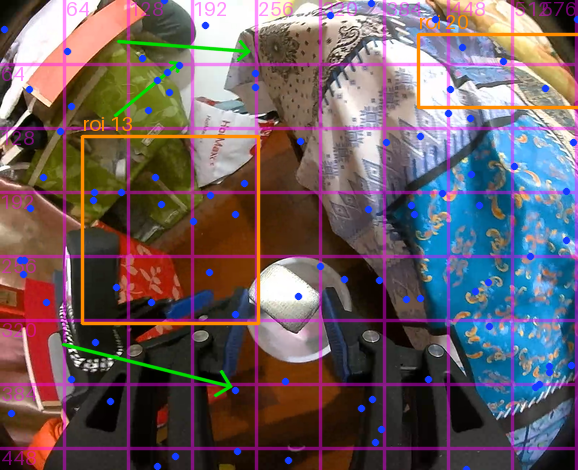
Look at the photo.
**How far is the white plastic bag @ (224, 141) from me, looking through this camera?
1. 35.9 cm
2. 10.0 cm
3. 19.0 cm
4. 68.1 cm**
4

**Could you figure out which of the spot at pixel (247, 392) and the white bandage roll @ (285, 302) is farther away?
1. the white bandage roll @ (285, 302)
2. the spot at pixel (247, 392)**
2

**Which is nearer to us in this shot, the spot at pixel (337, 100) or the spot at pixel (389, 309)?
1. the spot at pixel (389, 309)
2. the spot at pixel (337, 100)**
2

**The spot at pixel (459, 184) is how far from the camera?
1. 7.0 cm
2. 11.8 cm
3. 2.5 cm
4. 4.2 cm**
2

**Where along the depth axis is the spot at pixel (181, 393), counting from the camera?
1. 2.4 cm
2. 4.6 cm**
2

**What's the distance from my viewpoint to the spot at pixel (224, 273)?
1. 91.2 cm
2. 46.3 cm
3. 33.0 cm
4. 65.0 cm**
4

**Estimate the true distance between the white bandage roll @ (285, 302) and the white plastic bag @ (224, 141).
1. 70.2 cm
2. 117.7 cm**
1

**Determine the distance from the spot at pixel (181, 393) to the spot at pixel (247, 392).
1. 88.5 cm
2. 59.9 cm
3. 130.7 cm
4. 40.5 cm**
2

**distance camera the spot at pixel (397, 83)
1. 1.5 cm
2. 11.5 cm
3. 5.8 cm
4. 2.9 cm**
2

